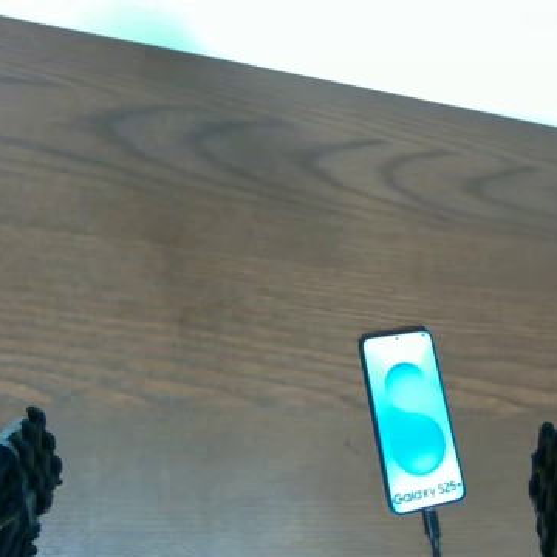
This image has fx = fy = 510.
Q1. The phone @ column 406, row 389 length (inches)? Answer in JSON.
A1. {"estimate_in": 6.3}

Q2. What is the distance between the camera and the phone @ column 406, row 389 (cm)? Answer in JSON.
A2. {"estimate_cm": 47.1}

